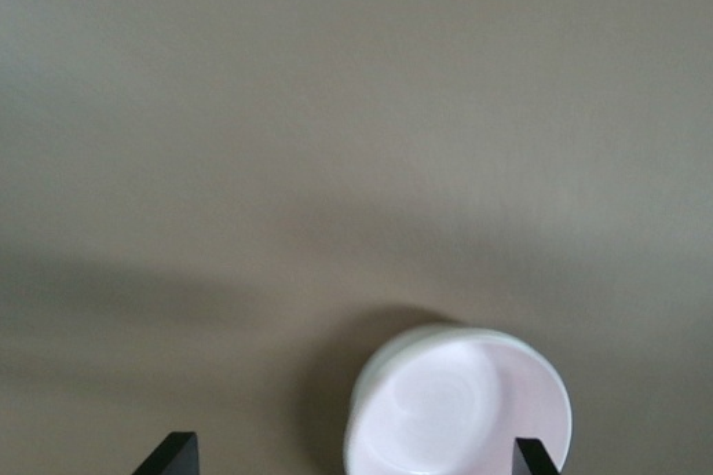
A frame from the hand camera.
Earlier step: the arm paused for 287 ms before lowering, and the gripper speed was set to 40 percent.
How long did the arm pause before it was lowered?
287 ms
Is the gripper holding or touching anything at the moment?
One finger overlaps the round white container in view, but it isn't clear whether they are touching.
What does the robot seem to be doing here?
Reaching for a bowl or cup
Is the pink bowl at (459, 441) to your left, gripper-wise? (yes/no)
No
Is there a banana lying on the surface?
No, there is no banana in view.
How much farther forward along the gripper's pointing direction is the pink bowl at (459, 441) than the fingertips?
Approx. 123 millimetres
